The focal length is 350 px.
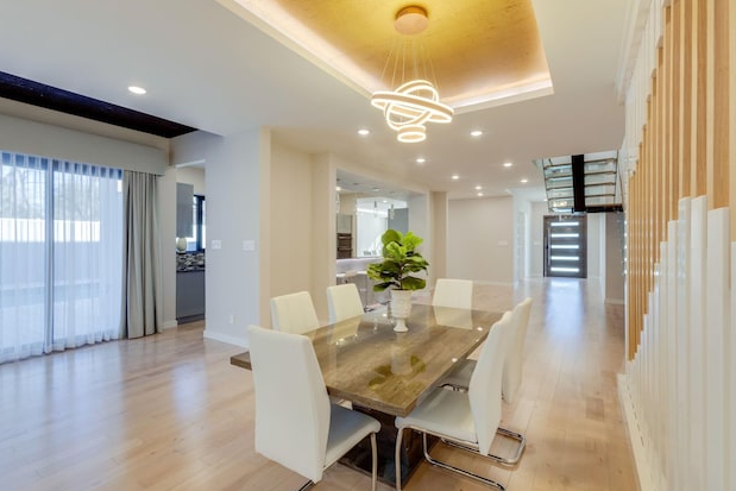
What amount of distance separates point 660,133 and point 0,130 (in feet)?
18.1

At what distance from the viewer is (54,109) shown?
395 centimetres

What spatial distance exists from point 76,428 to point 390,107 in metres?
3.08

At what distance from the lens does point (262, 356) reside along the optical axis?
1378mm

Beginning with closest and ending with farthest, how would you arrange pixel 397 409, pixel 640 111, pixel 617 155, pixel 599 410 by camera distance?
pixel 397 409, pixel 640 111, pixel 599 410, pixel 617 155

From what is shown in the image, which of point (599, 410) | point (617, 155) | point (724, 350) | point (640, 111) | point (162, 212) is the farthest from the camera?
point (617, 155)

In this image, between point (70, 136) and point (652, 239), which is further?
point (70, 136)

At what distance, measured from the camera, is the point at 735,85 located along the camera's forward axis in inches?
32.9

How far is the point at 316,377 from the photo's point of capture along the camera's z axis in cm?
129

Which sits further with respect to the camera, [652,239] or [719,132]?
[652,239]

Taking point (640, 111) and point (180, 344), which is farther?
point (180, 344)

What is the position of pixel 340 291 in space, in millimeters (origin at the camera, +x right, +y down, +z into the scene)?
(-228, 386, 2865)

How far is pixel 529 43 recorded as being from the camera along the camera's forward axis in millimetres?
2682

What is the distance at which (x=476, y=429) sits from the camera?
153 centimetres

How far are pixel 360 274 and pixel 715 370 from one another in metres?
5.94

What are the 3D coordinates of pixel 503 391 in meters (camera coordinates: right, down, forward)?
(0.80, 0.87, 2.05)

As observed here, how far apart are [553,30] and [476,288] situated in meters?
7.60

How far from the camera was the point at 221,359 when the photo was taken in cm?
373

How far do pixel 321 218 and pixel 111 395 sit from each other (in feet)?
10.2

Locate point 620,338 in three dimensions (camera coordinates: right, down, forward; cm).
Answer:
(334, 123, 460)

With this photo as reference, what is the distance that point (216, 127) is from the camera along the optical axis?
4.00 meters

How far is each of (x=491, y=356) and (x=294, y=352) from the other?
83cm

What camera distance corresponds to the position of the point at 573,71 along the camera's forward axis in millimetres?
2677
